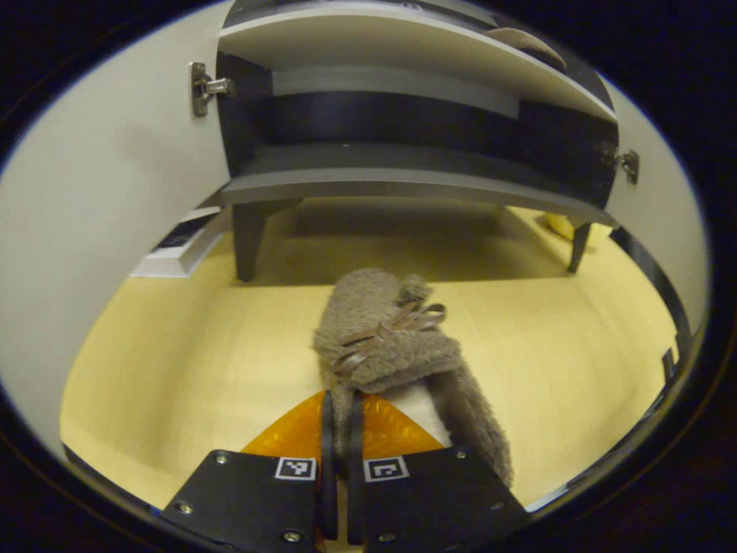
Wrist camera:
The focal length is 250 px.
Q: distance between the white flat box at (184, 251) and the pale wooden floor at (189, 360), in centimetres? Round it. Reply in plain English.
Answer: Roughly 19 centimetres in a straight line.
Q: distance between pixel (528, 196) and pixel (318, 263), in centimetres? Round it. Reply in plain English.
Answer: Roughly 26 centimetres in a straight line.
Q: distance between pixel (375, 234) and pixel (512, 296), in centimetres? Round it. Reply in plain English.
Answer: Roughly 21 centimetres in a straight line.
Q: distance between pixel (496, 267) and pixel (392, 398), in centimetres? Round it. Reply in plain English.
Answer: Roughly 24 centimetres in a straight line.
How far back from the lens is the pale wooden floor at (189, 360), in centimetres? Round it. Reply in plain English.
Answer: It's about 18 centimetres away.
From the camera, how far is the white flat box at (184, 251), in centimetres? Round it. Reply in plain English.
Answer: Roughly 28 centimetres from the viewpoint.
